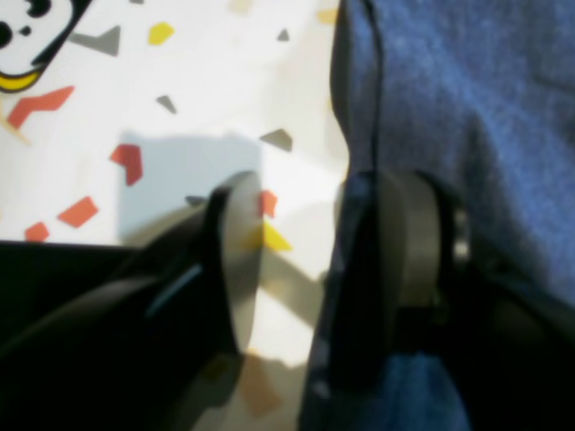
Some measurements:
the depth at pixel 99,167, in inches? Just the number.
5.0
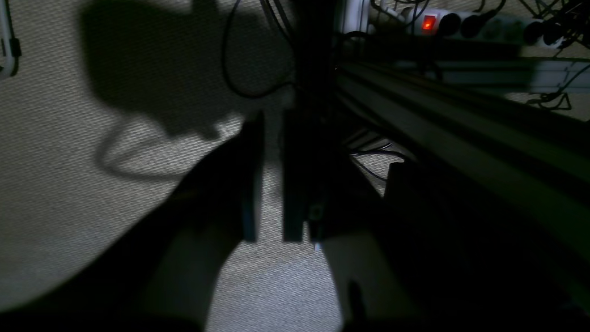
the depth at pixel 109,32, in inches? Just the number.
19.3
